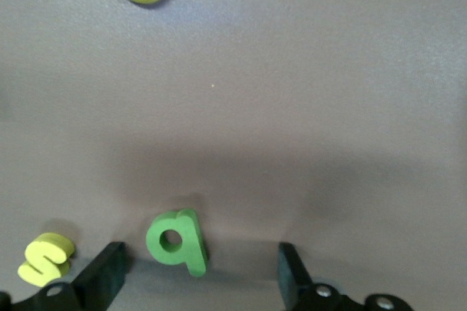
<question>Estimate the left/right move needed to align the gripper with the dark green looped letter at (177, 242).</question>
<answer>Left: 0.4 in</answer>
